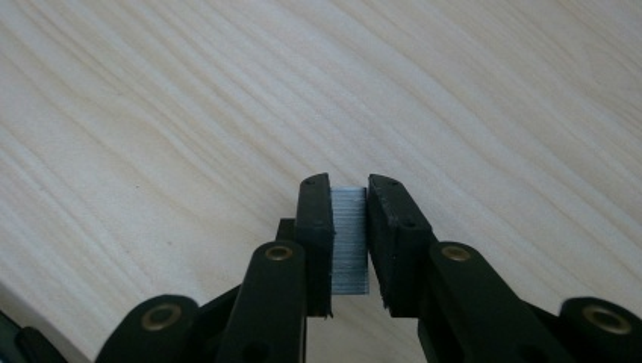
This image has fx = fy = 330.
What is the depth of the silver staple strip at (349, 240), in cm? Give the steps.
Physical size ≈ 3.0 cm
Endpoints: (348, 188), (350, 293)
Apparent size = sqrt((350 - 348)^2 + (293 - 188)^2) = 105 px
Distance = focal length * physical size / apparent size = 330 * 3.0 / 105 = 9.4 cm
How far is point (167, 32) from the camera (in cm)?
14.2
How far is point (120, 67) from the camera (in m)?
0.14
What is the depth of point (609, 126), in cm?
14.3
